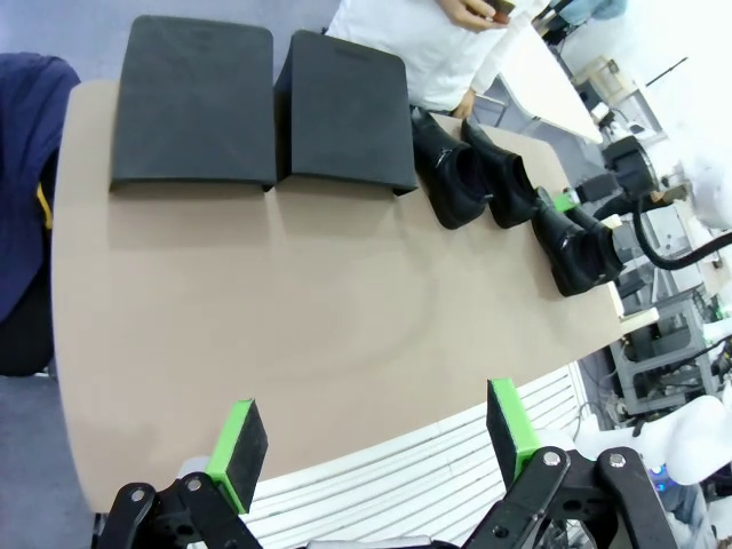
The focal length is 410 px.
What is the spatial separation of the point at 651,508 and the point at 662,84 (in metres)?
4.114

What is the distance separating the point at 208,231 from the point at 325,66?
12.19 inches

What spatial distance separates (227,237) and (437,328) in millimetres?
352

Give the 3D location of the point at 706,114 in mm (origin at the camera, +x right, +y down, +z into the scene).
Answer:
(2876, -1411, 2454)

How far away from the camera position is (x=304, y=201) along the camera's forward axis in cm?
61.3

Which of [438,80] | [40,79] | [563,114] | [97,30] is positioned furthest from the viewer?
[97,30]

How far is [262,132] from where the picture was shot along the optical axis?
0.521 meters

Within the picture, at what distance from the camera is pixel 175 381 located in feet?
1.442

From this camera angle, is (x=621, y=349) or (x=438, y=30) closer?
(x=438, y=30)

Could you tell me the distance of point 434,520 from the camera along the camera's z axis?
682mm

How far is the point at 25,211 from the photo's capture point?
0.629 meters

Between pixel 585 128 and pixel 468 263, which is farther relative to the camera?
pixel 585 128

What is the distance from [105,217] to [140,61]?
212 mm

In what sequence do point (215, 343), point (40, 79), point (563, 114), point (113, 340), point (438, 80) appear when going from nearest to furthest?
point (113, 340) → point (215, 343) → point (40, 79) → point (438, 80) → point (563, 114)

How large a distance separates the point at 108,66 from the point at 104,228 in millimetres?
1477

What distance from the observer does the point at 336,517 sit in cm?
60.4

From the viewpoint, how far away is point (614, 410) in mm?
2303

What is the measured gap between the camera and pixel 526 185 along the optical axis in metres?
0.786

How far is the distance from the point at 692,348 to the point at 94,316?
259.9 centimetres

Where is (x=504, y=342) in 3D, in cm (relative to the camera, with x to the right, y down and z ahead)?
(25.3, 11.1, 72.7)

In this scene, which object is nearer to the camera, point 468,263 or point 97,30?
point 468,263

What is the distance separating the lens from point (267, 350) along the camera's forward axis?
509mm

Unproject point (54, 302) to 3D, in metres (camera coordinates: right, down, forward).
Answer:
(-0.365, 0.024, 0.389)
